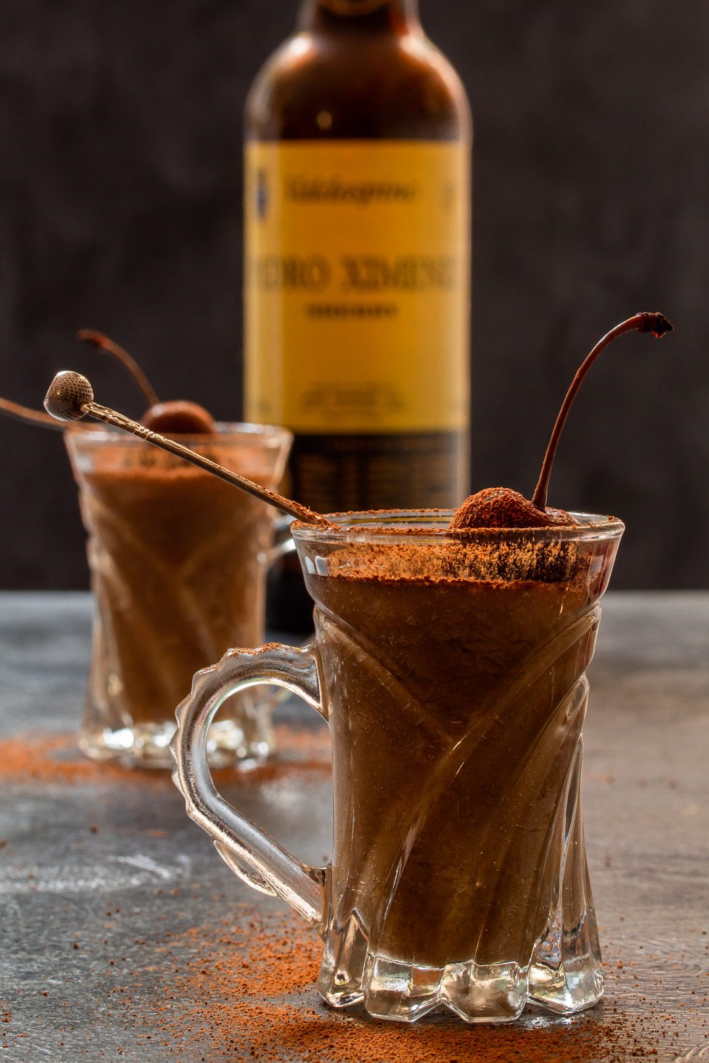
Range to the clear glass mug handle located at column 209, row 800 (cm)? 45.4
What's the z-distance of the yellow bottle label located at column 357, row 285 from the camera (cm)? 80.6
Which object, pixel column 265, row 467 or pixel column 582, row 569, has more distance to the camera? pixel column 265, row 467
